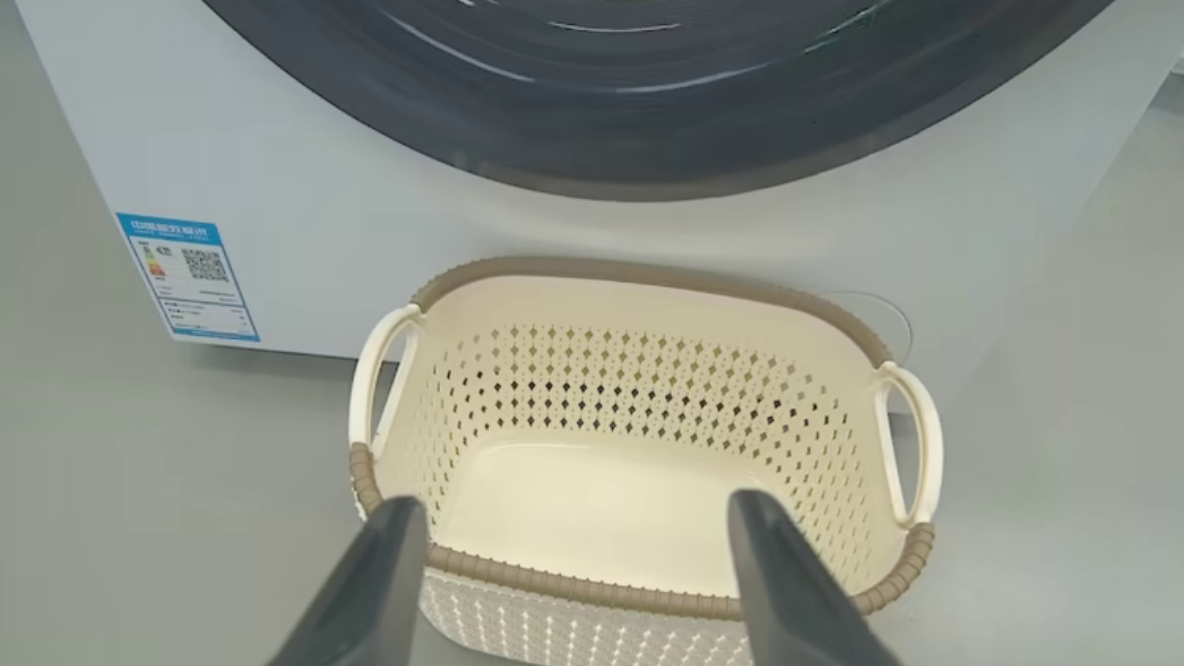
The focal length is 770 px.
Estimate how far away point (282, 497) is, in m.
0.530
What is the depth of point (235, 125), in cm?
42.4
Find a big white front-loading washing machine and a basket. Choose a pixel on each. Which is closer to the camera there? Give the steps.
Big white front-loading washing machine: pixel (773, 52), depth ≈ 33.3 cm
Basket: pixel (618, 392), depth ≈ 54.8 cm
Comparison: 33.3 < 54.8
Closer: big white front-loading washing machine
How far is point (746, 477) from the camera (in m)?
0.568
